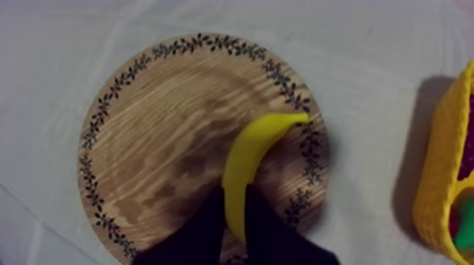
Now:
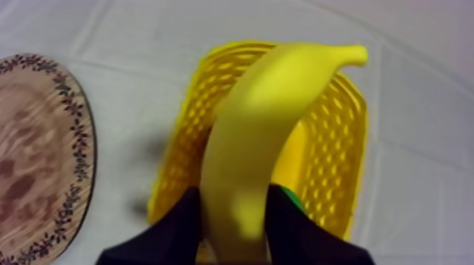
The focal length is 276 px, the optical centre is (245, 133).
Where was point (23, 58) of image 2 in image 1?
[210, 38]
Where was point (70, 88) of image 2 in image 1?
[288, 78]
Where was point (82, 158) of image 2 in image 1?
[313, 159]
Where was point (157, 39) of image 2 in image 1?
[371, 38]
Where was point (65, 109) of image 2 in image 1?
[285, 102]
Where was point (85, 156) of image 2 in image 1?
[318, 157]
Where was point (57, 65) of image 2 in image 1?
[264, 50]
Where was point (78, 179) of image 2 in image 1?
[309, 182]
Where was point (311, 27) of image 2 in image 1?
out of view
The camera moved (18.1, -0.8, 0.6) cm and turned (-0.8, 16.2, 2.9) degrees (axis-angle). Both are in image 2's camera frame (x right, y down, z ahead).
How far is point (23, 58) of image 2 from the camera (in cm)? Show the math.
Same point in image 1: (210, 38)
Lens distortion: too large to triangulate
Estimated depth ≈ 28.7 cm
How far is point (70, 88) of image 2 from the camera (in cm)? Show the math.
Same point in image 1: (288, 78)
Lens distortion: too large to triangulate
Estimated depth ≈ 29.3 cm
